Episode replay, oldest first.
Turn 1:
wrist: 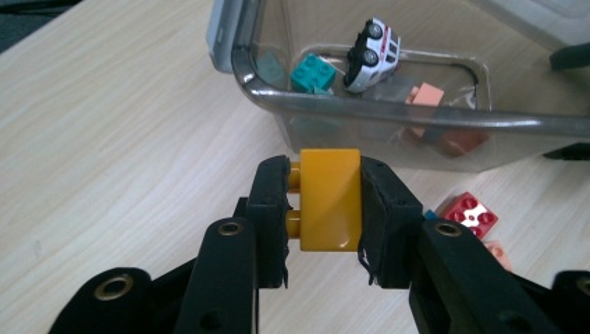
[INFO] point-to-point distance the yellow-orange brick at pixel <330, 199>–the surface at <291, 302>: 0.18 m
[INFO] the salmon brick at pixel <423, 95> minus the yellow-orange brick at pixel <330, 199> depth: 0.16 m
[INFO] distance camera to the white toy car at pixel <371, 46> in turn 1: 0.26 m
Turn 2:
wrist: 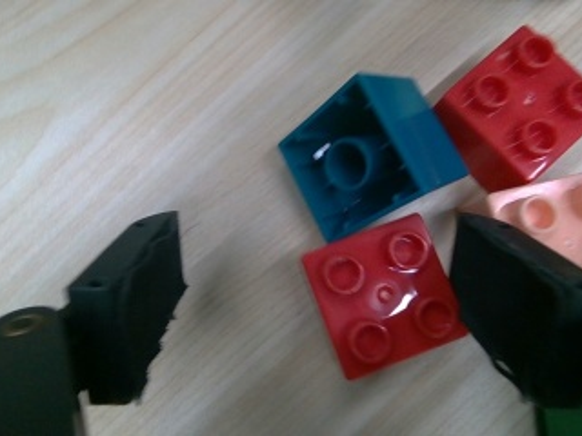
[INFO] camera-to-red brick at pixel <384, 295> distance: 0.10 m
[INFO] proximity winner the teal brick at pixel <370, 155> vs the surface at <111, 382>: the surface at <111, 382>
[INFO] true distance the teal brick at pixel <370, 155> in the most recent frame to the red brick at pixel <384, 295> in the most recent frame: 0.03 m
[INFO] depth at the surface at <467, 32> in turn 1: 0.32 m
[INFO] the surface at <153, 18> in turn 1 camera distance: 0.34 m
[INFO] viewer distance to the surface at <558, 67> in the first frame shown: 0.30 m
